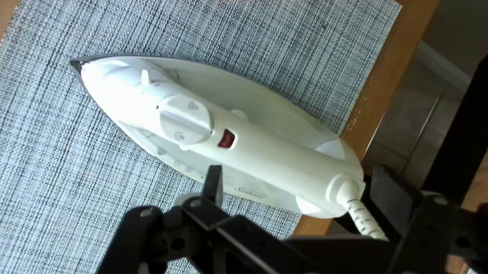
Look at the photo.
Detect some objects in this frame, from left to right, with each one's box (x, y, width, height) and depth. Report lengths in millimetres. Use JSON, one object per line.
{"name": "gray woven placemat", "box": [0, 0, 400, 274], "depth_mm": 258}
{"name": "white clothes iron", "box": [71, 56, 313, 182], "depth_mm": 165}

